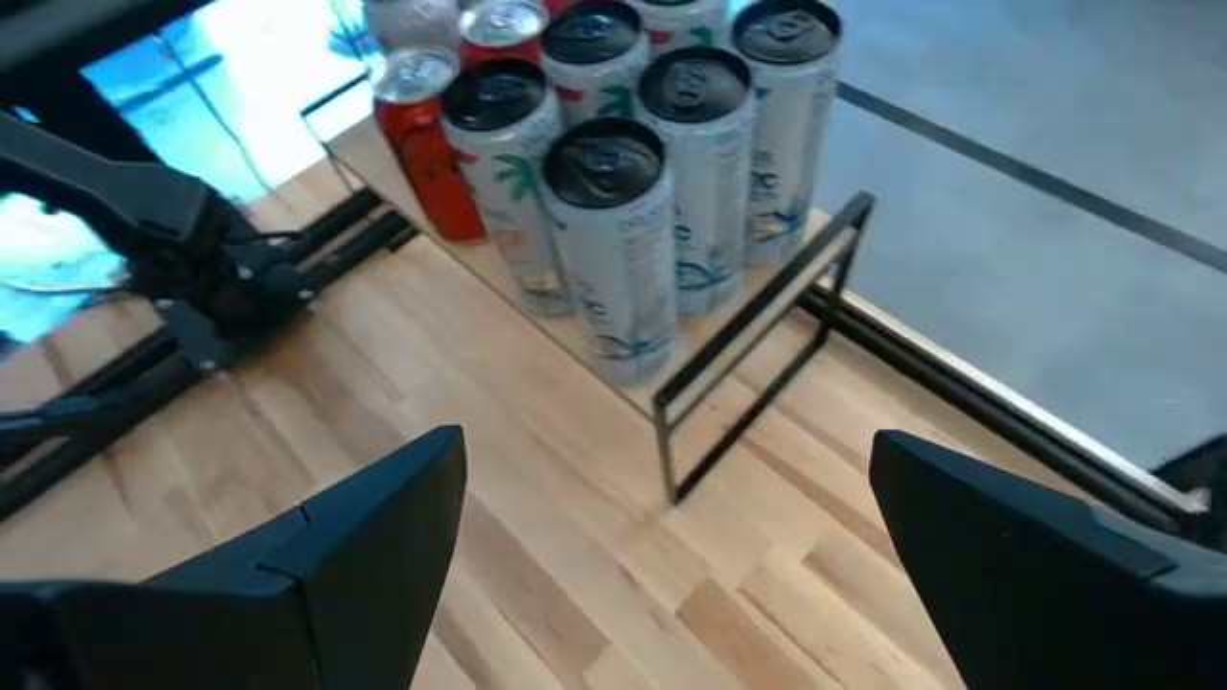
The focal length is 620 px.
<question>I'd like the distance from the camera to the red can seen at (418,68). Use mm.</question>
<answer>~374 mm</answer>
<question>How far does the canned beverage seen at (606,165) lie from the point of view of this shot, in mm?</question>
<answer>~264 mm</answer>
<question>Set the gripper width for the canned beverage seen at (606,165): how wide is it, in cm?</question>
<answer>~5.2 cm</answer>
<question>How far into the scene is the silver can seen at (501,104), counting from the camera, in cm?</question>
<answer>~29.6 cm</answer>
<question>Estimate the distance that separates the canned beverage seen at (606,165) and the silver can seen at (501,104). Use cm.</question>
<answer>~7.1 cm</answer>
